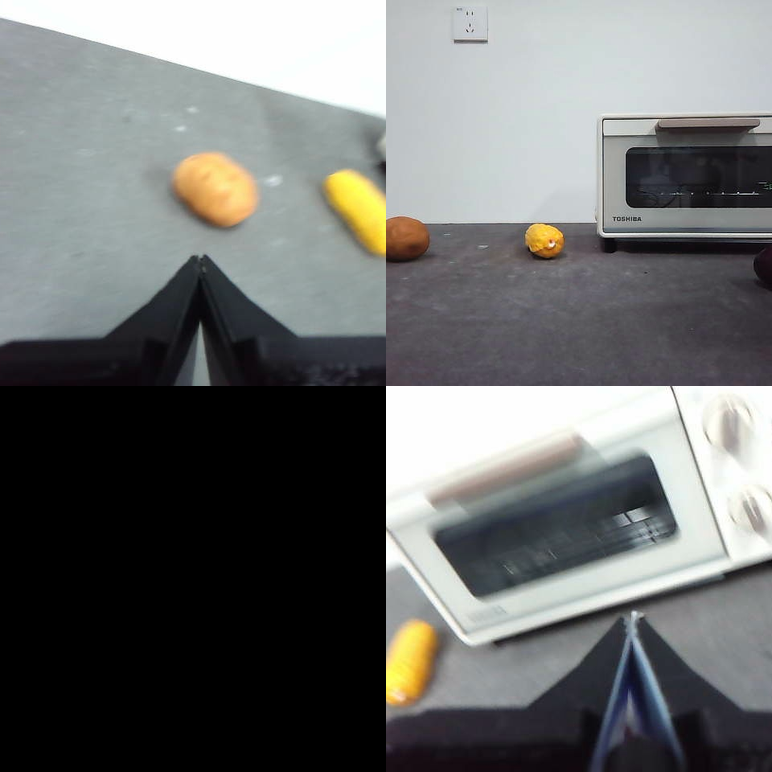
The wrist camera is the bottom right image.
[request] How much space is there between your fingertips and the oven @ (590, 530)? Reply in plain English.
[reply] Measured from the fingertips, the oven @ (590, 530) is 271 mm away.
